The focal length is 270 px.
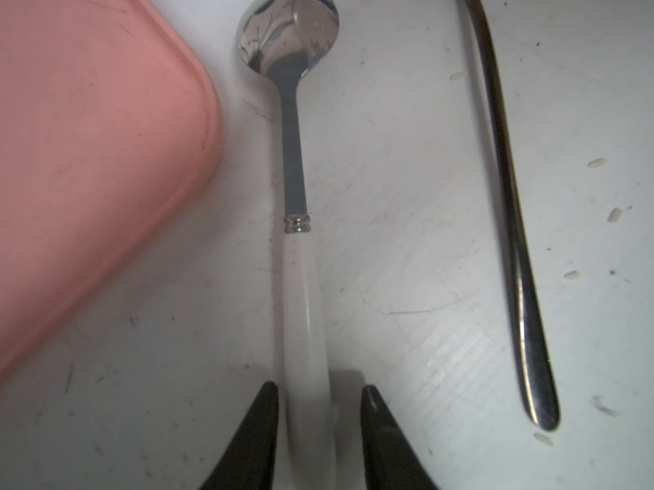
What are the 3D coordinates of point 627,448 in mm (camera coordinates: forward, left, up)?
(95, -100, -63)

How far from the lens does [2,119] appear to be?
11.1 centimetres

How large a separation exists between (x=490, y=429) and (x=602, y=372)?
0.042 m

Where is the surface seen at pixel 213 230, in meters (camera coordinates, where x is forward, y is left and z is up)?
(0.106, 0.044, 0.005)

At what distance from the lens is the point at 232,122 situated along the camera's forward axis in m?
0.108

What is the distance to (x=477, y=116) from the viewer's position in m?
0.105

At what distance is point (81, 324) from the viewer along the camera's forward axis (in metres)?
0.105

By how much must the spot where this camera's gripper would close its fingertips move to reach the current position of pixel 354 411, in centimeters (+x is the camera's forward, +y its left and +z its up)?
(0.3, -1.2, -0.7)

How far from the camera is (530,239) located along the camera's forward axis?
101 millimetres

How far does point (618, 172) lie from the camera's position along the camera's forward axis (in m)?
0.101

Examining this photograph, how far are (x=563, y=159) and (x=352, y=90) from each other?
0.081m

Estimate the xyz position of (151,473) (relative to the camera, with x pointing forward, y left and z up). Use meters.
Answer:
(0.100, 0.064, -0.078)

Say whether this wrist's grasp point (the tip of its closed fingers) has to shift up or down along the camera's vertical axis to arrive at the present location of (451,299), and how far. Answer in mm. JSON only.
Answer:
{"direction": "up", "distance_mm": 30}

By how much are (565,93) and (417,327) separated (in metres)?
0.099

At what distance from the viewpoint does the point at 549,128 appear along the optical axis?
103mm

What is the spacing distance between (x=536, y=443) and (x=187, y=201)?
0.148 metres

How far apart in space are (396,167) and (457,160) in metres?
0.023

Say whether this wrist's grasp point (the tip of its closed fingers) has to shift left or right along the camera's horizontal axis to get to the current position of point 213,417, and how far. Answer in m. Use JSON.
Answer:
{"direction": "left", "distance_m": 0.040}

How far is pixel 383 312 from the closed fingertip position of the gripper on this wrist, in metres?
0.034

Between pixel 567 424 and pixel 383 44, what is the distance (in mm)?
145

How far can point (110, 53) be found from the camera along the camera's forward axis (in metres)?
0.111

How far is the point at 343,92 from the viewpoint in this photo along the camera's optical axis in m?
0.107
